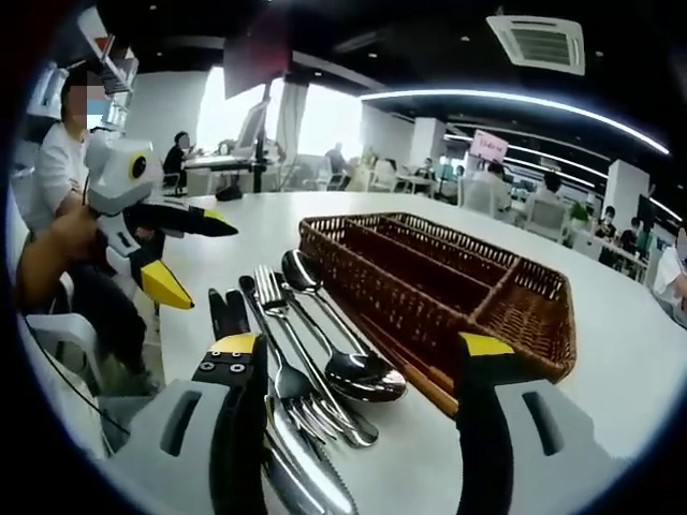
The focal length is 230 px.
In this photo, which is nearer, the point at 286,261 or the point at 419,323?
the point at 419,323

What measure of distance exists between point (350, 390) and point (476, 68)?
3573mm

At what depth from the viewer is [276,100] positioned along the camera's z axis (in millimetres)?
3299

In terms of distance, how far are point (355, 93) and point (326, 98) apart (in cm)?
70.9

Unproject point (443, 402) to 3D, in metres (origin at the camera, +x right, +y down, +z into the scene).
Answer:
(0.062, 0.115, 0.120)

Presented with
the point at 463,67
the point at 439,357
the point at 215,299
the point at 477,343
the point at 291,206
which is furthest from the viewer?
the point at 463,67

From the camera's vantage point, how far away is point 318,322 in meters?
0.198

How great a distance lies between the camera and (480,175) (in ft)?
6.394

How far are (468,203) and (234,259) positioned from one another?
220.5 cm

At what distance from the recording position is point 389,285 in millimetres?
194

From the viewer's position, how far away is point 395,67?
2.931 m

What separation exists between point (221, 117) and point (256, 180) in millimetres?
3120

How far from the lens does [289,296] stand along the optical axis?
225mm

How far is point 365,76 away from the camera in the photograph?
11.407 feet

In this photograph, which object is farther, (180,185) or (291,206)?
(180,185)

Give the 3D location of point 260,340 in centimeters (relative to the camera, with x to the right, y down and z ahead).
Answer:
(-4.8, 5.2, 10.1)

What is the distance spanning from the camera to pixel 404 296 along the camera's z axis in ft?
0.600
